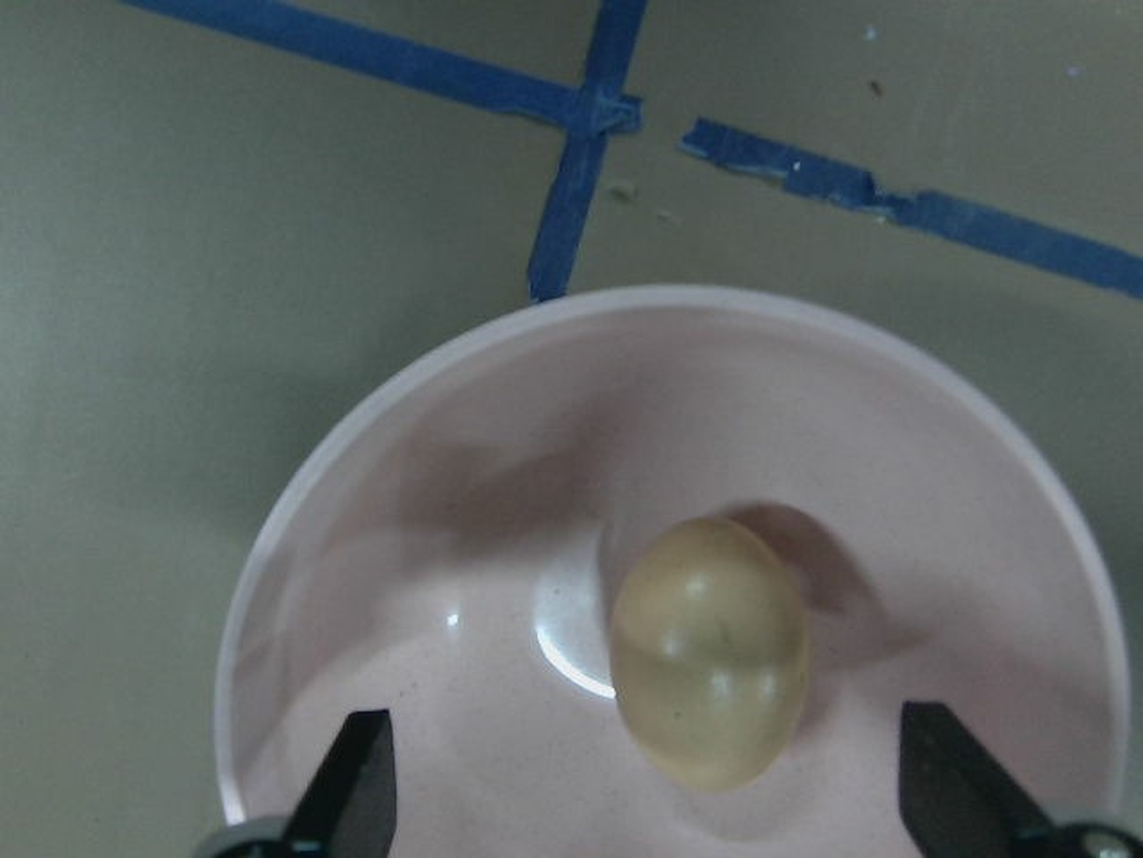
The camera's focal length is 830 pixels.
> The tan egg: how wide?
Maybe 4.1 centimetres.
